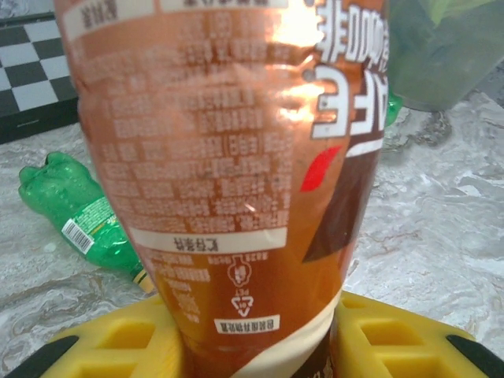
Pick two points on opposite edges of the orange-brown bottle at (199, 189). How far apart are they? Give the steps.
Real size ~ 5.4 cm
Edges: (105, 189), (370, 189)
Apparent size = 370 - 105 = 265 px
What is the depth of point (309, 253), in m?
0.058
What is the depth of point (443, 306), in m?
0.344
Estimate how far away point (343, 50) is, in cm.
5.2
